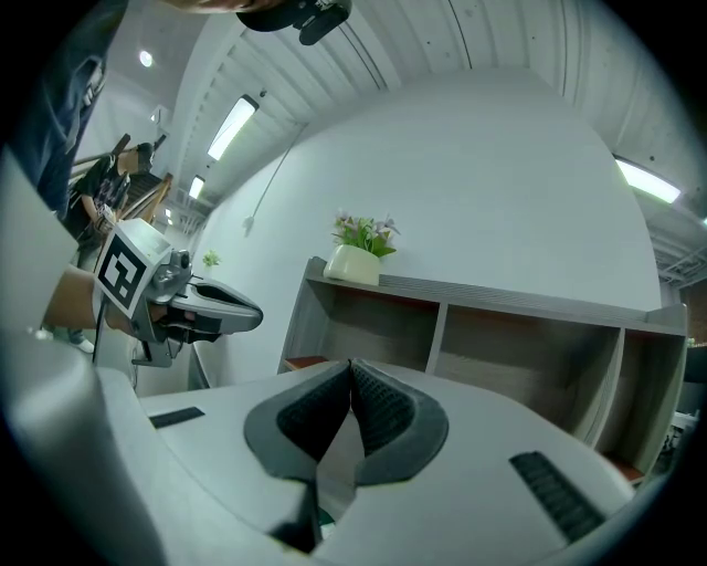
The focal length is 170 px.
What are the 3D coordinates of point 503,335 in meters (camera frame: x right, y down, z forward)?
(0.294, 0.115, 0.255)

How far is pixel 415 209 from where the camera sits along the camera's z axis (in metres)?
0.44

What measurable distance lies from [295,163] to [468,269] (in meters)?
1.27

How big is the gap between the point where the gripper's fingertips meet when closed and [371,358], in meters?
0.31

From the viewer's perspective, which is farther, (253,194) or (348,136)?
(253,194)

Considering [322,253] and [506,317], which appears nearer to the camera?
[506,317]

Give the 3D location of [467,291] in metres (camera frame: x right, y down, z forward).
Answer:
(0.241, 0.030, 0.314)

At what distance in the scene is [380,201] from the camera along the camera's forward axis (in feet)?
1.70

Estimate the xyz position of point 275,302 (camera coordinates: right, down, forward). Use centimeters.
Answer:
(-32.7, 10.5, 65.5)

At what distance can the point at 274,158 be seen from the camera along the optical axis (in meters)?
1.39

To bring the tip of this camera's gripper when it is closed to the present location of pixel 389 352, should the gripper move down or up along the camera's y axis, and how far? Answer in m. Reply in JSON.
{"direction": "down", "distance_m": 0.121}

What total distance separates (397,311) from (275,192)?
3.681 ft

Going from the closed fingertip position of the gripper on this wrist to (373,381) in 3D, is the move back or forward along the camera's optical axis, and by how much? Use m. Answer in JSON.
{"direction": "back", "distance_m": 0.019}

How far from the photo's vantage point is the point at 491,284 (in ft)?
0.96

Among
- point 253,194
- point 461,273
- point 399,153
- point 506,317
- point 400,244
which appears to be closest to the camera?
point 506,317

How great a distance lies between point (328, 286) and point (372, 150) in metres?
0.63

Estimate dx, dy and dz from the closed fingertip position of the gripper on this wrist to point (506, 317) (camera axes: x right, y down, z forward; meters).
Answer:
(0.257, 0.014, 0.108)

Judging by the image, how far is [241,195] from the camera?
5.229 ft

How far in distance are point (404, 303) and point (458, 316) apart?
0.12m

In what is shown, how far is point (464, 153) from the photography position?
1.312ft

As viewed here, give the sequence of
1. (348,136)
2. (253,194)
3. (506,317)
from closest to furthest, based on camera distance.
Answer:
(506,317) < (348,136) < (253,194)

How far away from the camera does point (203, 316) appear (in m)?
0.13

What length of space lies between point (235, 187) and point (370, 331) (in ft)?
9.23

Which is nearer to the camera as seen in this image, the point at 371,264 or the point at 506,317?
the point at 506,317

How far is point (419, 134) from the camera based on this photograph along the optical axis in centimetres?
52.3

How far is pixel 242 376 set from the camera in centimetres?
64.4

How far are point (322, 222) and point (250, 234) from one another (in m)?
0.71
